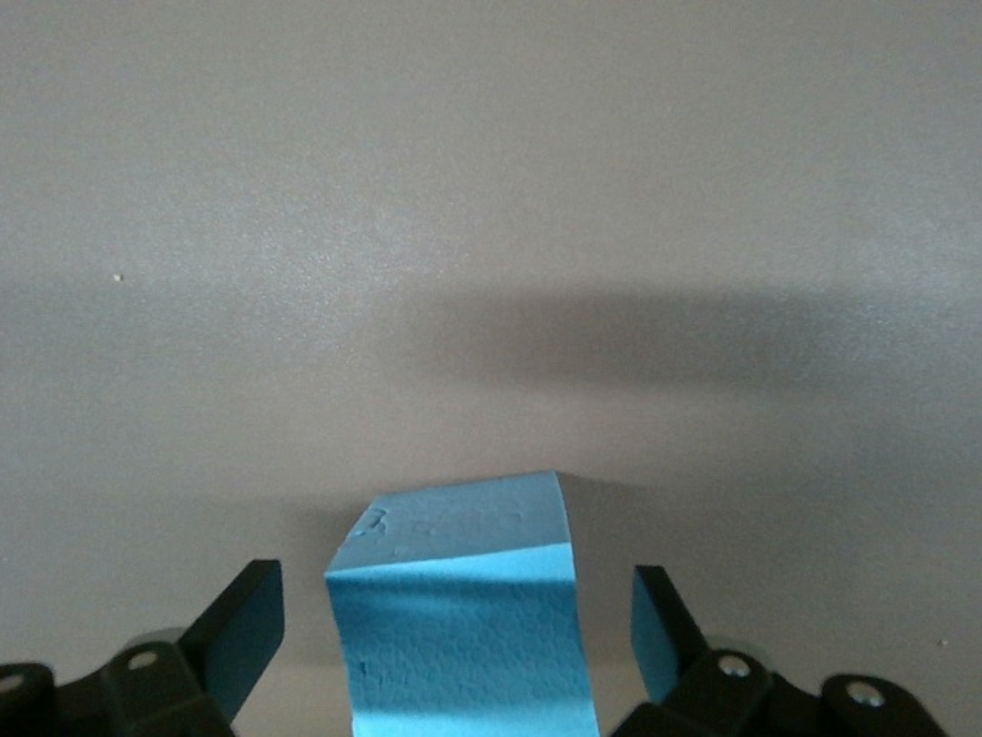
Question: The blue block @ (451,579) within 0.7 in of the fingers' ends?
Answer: no

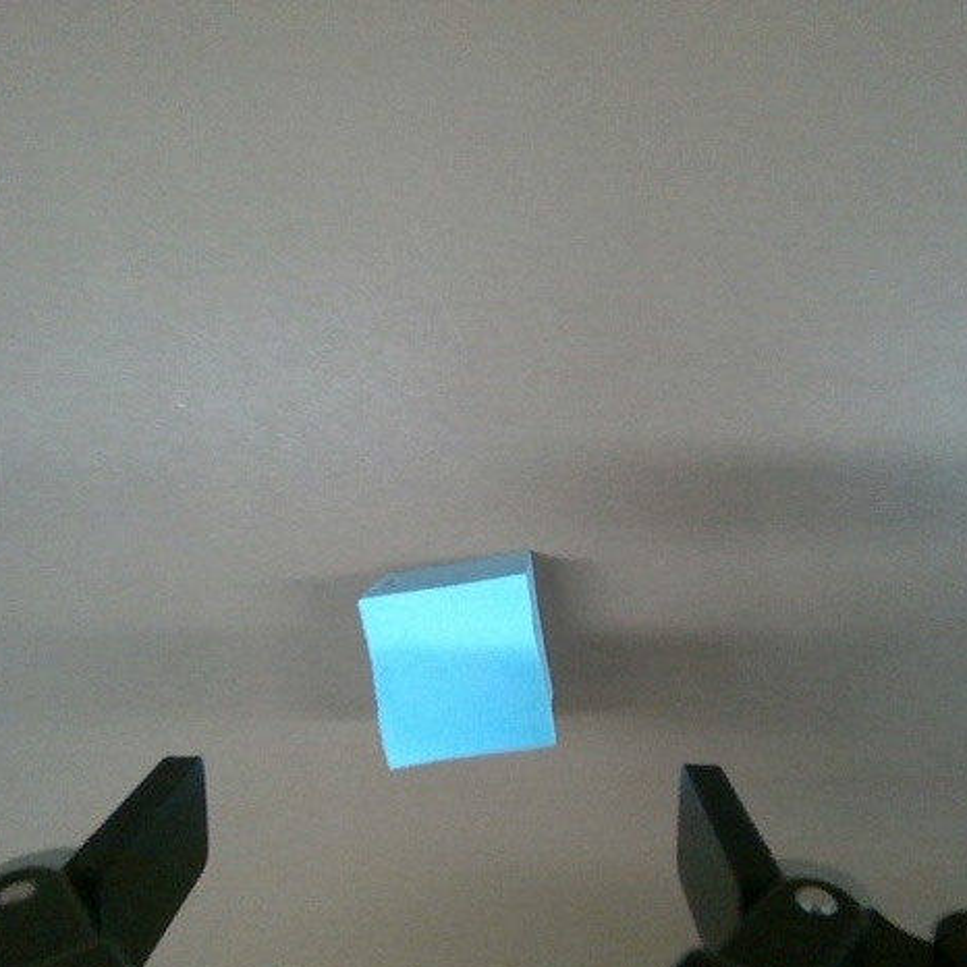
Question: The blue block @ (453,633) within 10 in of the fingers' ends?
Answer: yes

